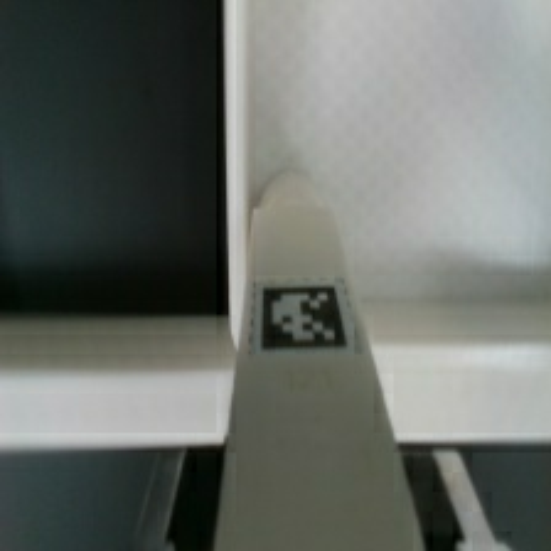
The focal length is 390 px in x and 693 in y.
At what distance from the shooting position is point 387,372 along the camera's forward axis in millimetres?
170

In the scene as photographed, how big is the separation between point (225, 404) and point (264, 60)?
86 millimetres

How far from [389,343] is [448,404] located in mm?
31

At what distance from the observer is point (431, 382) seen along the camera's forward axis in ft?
0.563

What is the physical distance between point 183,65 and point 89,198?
56 millimetres

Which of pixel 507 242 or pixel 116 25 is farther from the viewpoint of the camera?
pixel 507 242

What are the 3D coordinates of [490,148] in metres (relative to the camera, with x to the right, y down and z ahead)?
(0.095, -0.031, 0.176)

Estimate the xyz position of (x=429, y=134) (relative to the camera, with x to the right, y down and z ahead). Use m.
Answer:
(0.067, -0.035, 0.174)

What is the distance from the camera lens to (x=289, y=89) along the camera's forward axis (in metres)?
0.169

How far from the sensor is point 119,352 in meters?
0.175

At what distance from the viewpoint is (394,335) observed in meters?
0.173

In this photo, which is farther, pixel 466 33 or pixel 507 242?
pixel 507 242

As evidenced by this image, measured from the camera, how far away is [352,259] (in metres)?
0.187

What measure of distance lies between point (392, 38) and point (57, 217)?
0.514 ft

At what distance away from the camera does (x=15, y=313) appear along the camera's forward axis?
19.0cm

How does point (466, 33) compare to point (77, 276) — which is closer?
point (466, 33)

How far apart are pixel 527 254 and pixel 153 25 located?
0.181 m

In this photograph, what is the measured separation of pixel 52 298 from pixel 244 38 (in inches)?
4.63

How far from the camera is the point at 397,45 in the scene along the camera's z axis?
0.545 ft

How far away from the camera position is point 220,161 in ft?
0.577

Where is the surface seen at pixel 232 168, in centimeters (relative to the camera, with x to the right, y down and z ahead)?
(-1.8, -2.2, 14.9)
